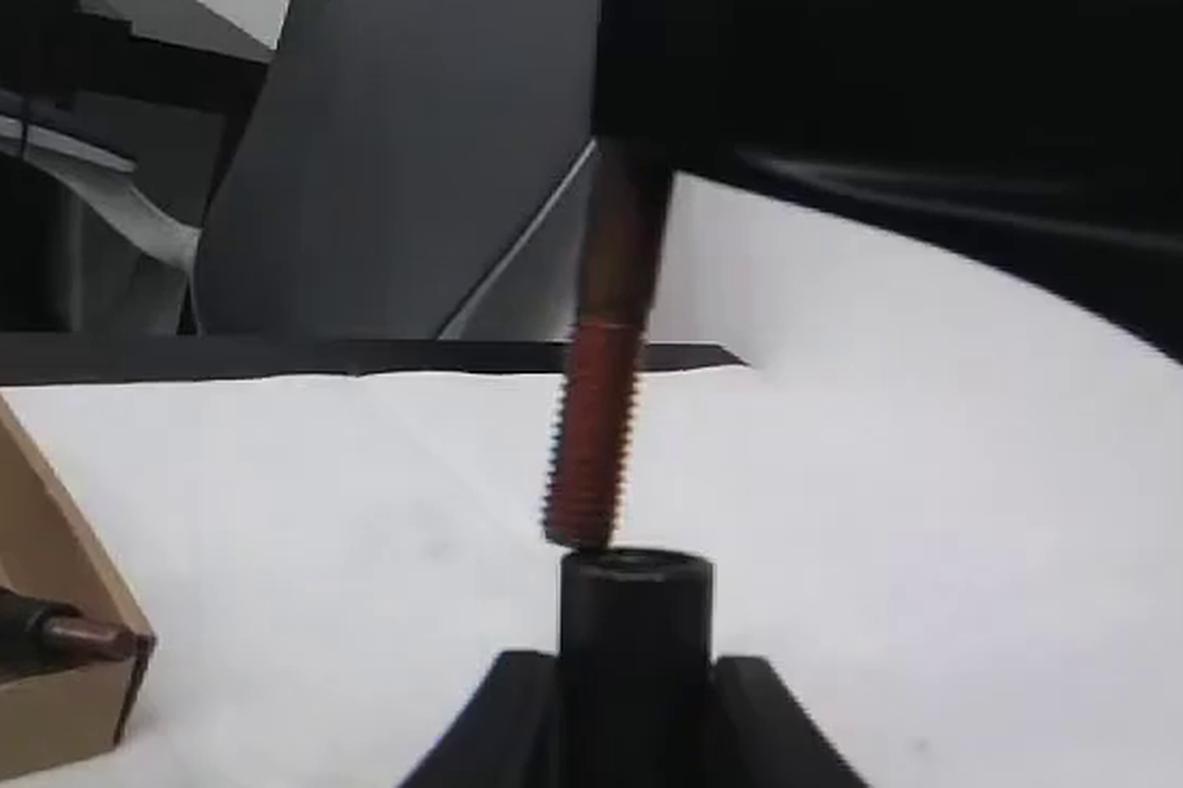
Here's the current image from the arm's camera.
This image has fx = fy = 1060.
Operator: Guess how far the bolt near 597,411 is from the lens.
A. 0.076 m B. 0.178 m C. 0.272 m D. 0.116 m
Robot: D
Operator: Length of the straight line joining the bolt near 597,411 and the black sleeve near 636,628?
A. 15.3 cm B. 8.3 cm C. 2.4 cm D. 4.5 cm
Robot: C
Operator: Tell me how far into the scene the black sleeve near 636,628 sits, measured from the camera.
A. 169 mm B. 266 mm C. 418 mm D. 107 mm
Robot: D
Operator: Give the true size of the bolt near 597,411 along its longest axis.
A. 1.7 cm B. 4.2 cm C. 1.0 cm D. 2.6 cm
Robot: B
